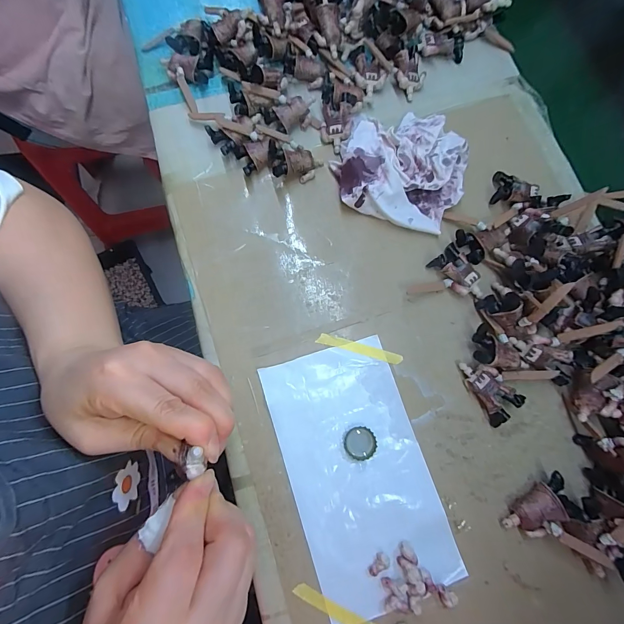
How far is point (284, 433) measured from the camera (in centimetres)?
30.2

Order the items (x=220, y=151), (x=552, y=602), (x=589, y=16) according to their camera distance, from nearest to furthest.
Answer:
1. (x=552, y=602)
2. (x=220, y=151)
3. (x=589, y=16)

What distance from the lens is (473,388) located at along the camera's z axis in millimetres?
303

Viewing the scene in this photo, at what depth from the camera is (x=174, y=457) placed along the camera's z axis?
0.625ft

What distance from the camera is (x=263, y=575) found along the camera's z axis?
0.28 metres

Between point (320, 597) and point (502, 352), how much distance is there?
262 mm

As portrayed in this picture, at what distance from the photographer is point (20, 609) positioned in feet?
0.59

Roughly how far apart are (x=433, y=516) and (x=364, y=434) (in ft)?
0.29

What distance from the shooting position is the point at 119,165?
3.770 ft

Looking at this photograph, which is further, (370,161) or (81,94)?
(81,94)

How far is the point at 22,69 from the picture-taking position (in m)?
0.52

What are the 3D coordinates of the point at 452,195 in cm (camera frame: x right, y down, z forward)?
(15.1, -12.5, 35.1)

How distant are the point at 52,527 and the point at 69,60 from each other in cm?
68.2

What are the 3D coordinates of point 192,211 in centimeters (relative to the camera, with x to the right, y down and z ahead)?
(-12.6, -10.5, 34.6)

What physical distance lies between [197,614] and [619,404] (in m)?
0.35

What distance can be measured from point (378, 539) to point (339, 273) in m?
0.24

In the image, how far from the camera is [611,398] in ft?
0.93

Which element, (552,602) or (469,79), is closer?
(552,602)

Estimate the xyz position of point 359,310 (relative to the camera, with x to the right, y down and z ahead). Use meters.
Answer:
(0.048, -0.001, 0.326)

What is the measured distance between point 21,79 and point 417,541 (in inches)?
33.00

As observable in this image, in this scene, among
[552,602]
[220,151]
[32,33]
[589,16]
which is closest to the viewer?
[552,602]

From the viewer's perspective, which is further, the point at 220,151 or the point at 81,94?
the point at 81,94

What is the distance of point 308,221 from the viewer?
349 millimetres
